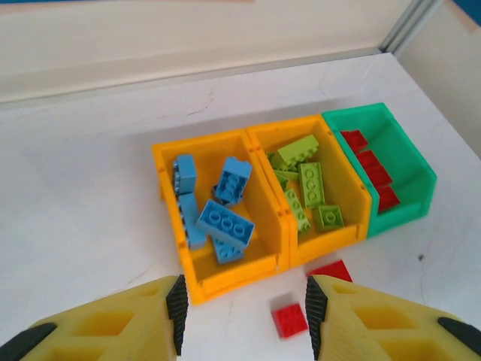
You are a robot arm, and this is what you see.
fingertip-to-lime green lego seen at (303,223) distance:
31.9 cm
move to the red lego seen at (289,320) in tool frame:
right by 5.3 cm, then down by 21.9 cm, then forward by 16.6 cm
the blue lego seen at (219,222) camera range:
34.6 cm
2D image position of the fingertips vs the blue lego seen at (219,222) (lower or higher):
lower
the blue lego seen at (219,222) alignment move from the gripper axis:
left by 2.8 cm, then down by 12.2 cm
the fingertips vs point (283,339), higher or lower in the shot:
higher
